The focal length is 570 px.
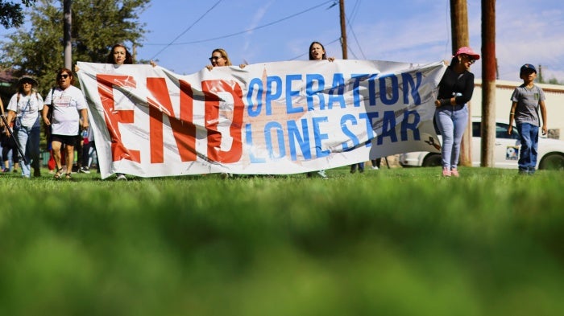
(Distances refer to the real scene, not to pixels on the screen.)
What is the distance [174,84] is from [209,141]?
3.34 ft

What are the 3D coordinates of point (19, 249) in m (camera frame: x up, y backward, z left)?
(-0.12, -0.71, 0.33)

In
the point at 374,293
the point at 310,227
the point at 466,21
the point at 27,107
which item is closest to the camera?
the point at 374,293

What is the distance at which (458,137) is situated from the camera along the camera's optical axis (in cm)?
814

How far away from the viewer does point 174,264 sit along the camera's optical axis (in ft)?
2.11

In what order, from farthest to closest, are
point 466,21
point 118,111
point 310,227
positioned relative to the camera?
1. point 466,21
2. point 118,111
3. point 310,227

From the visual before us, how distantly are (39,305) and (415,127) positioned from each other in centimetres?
831

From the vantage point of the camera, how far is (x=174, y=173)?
810cm

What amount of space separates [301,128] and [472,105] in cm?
2578

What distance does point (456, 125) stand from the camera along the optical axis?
8094mm

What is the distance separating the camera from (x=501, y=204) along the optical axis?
95cm

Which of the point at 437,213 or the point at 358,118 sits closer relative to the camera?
the point at 437,213

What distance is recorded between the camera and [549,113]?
36.2m

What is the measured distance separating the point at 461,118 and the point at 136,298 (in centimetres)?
804

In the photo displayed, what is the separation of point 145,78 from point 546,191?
25.3 feet

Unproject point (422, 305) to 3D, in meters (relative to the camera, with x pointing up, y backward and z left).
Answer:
(-0.13, -0.48, -0.12)

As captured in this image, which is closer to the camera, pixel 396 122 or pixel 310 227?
pixel 310 227

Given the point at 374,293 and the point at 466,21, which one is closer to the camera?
the point at 374,293

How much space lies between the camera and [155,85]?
27.3 ft

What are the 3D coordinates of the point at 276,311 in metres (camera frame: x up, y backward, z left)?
(-0.14, -0.50, 0.00)

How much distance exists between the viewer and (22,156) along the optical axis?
10344mm

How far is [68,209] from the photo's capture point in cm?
105

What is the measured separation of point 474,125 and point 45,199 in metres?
17.8
